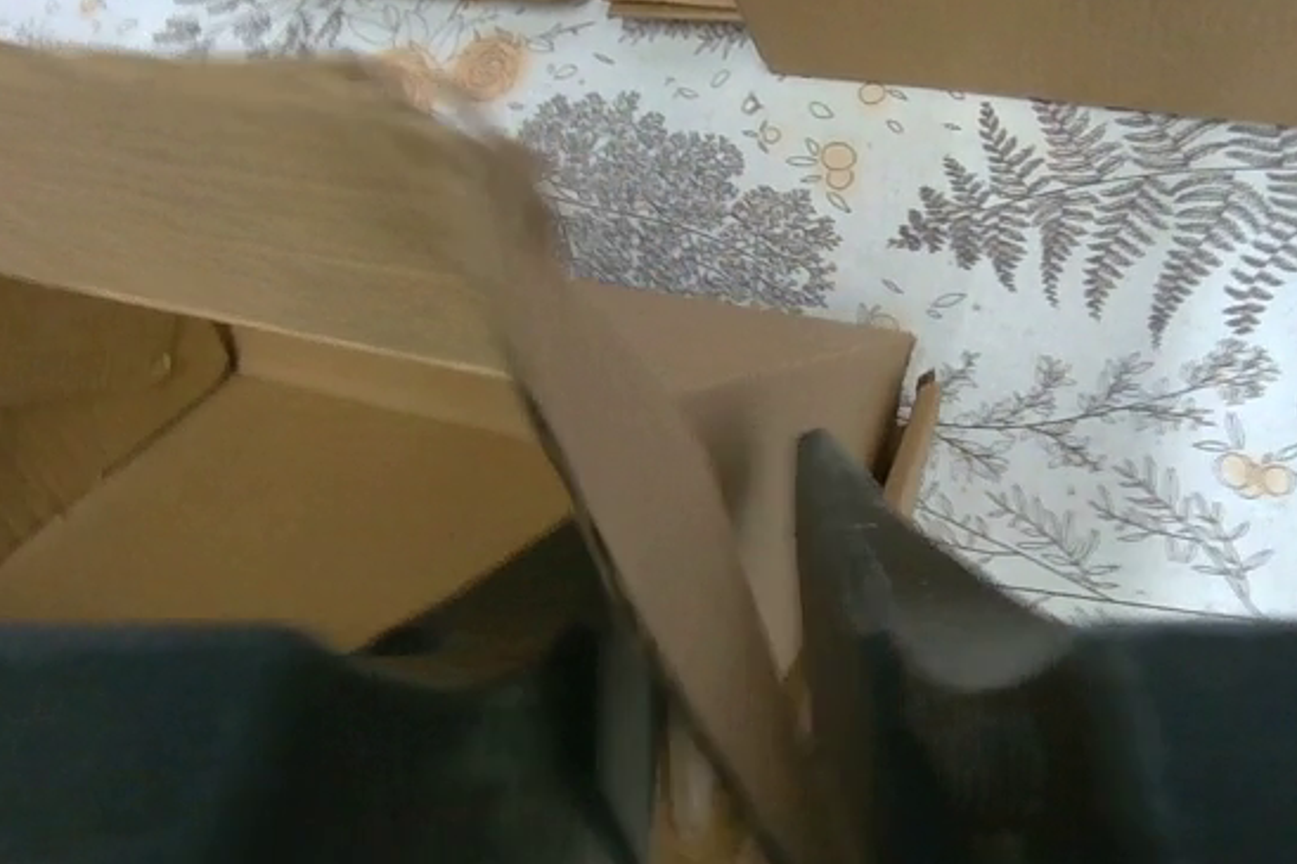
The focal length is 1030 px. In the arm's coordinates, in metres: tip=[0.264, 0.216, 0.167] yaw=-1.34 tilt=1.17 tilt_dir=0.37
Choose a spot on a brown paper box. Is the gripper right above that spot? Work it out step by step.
Brown paper box: at (218, 458)
Going straight down, the gripper lands at: (910, 531)
Offset right in the image ≈ -0.207 m
Offset up in the image ≈ 0.024 m
Image right, in the arm's axes = (cos(yaw), sin(yaw)) = (cos(-1.34), sin(-1.34)) = (0.229, -0.973)
Image up, in the arm's axes = (-sin(yaw), cos(yaw)) = (0.973, 0.229)
Move = offset right × image right + offset up × image up = -0.207 × (0.229, -0.973) + 0.024 × (0.973, 0.229) = (-0.024, 0.207) m
Goal = tip + move = (0.264, 0.216) + (-0.024, 0.207) = (0.240, 0.423) m
Length of the move = √((-0.024)² + 0.207²) = 0.208 m
Lined up (within 0.02 m)? 0.208 ≥ 0.02, so no
